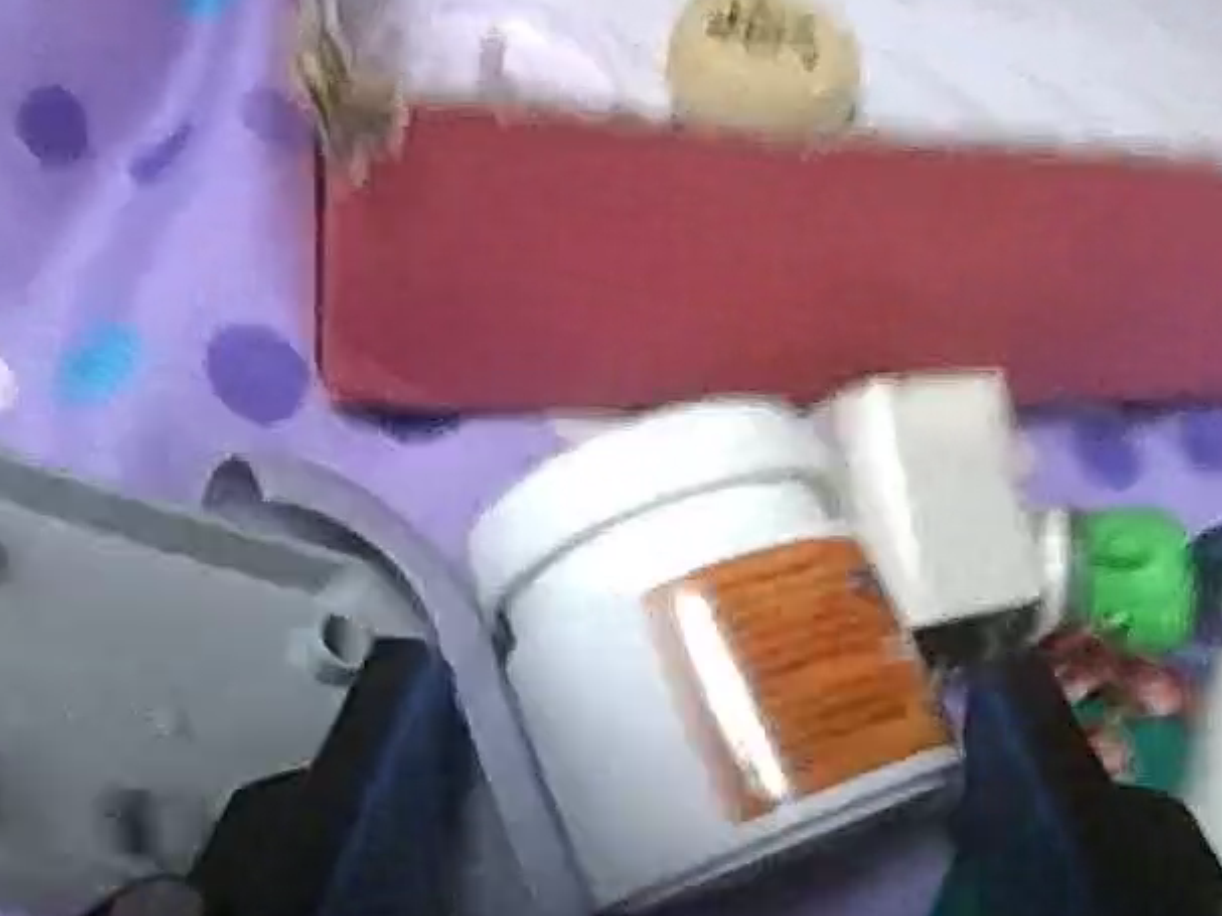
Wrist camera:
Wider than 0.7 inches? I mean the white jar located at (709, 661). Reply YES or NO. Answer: YES
